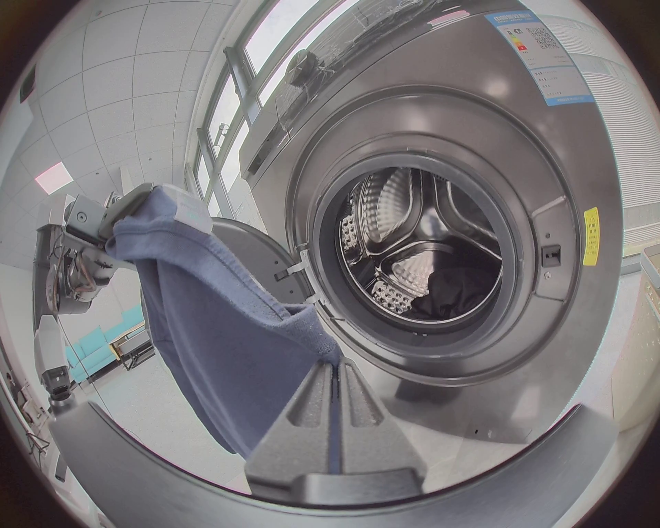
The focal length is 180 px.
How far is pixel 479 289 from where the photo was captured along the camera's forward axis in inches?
10.63

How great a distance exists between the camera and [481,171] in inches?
5.01

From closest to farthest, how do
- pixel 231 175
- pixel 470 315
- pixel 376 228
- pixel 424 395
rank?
pixel 470 315 → pixel 424 395 → pixel 376 228 → pixel 231 175

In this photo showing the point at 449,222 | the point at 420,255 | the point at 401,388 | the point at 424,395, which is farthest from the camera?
the point at 420,255

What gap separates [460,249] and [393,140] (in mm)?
357

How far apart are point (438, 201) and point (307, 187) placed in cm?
31.9

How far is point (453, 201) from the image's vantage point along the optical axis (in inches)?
14.22

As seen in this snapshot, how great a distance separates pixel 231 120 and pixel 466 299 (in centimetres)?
253.4

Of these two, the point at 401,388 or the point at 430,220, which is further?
the point at 430,220

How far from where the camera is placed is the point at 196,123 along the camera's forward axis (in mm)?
1969

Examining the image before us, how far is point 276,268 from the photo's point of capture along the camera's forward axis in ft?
1.124

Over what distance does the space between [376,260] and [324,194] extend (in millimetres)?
392

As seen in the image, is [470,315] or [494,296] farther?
[470,315]

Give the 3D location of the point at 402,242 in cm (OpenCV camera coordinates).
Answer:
(21.4, -6.3, 51.4)

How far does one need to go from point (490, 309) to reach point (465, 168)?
0.192 metres

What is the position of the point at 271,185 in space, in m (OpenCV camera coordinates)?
(-0.123, -0.162, 0.340)

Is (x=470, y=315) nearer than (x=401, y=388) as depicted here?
Yes

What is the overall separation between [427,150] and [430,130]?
0.071ft

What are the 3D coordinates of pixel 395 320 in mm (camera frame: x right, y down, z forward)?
(135, 120, 349)

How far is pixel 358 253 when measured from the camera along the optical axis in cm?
61.9

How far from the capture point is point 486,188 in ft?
0.418

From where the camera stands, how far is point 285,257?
0.353m

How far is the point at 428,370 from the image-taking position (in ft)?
0.866
